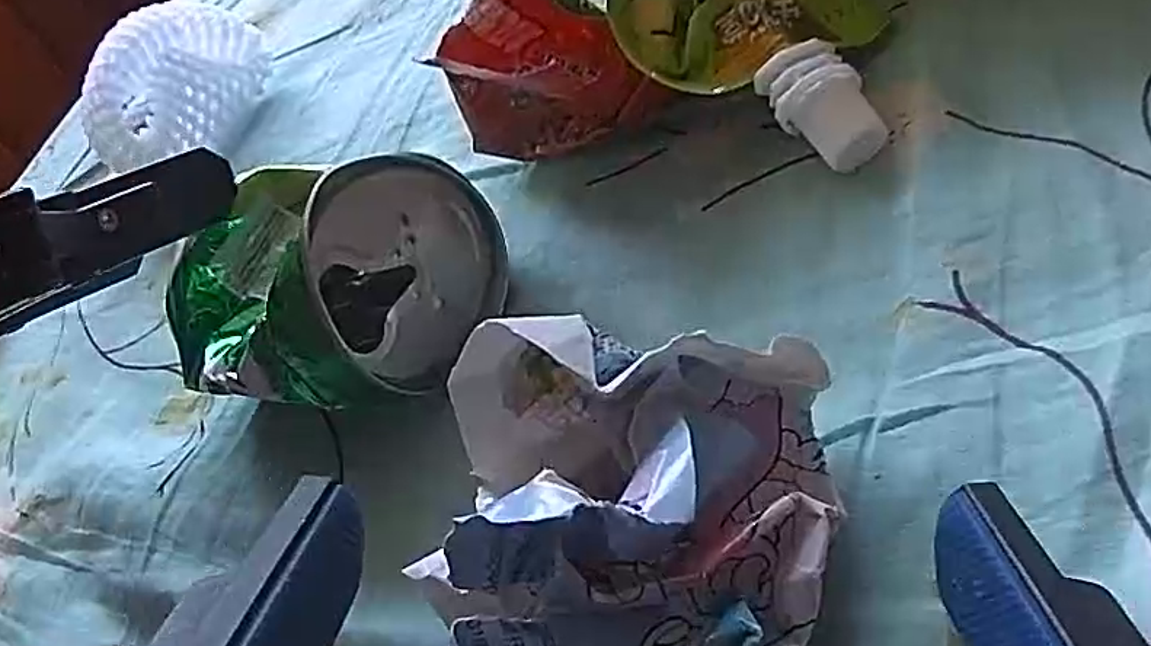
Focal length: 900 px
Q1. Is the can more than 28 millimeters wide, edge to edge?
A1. Yes.

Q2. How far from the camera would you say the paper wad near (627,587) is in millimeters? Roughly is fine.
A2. 110

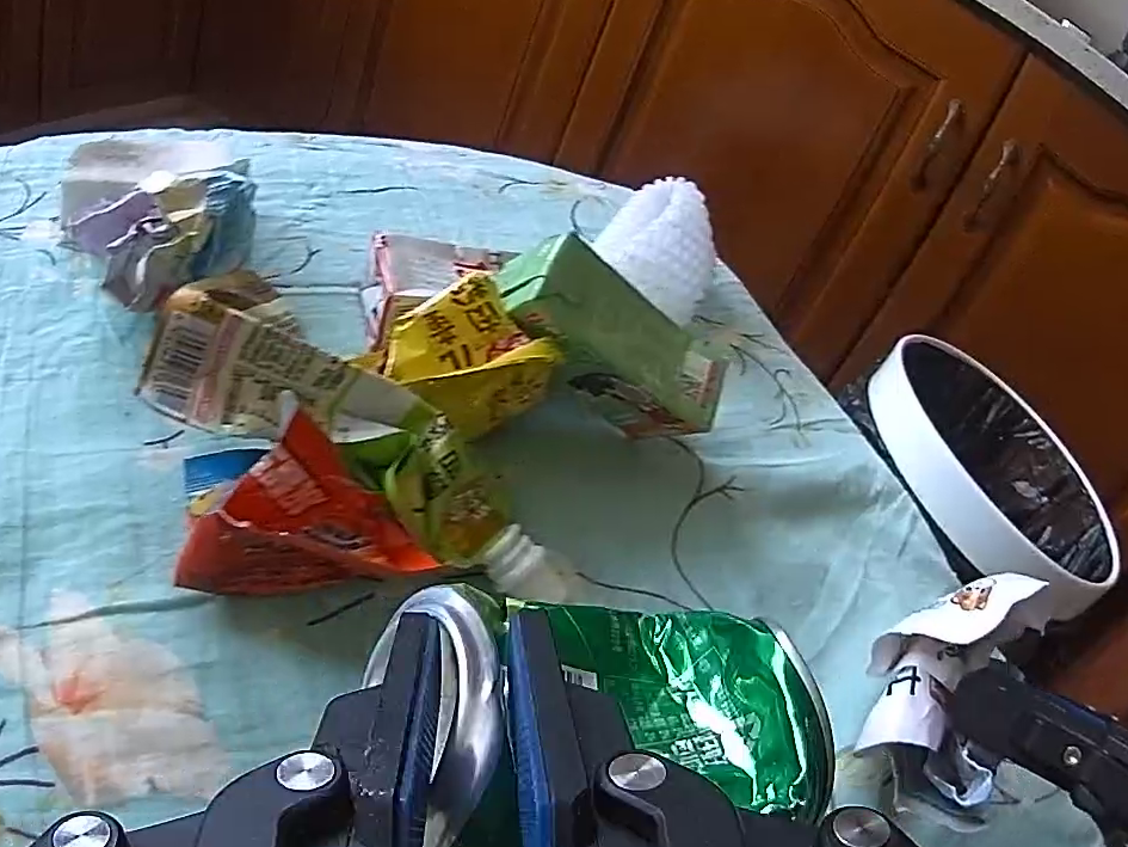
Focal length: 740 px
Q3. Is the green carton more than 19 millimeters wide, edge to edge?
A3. Yes.

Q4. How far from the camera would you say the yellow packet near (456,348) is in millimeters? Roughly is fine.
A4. 237

